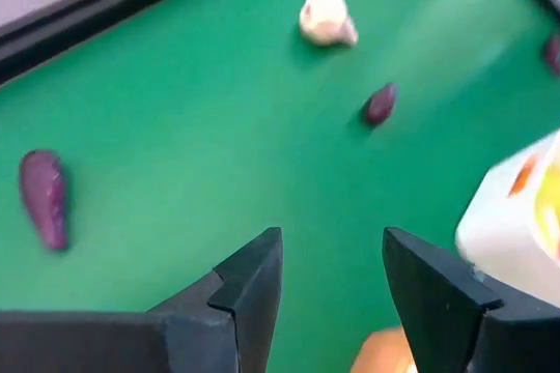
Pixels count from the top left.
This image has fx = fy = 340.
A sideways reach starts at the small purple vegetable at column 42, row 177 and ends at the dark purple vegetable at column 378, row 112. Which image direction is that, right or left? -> right
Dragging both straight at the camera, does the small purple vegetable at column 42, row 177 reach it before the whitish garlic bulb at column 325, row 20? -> yes
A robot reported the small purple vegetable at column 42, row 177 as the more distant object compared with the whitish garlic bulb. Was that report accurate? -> no
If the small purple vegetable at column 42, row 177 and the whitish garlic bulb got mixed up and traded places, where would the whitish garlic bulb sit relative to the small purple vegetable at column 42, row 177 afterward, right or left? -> left
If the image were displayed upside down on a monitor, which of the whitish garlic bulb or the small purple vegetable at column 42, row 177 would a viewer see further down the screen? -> the whitish garlic bulb
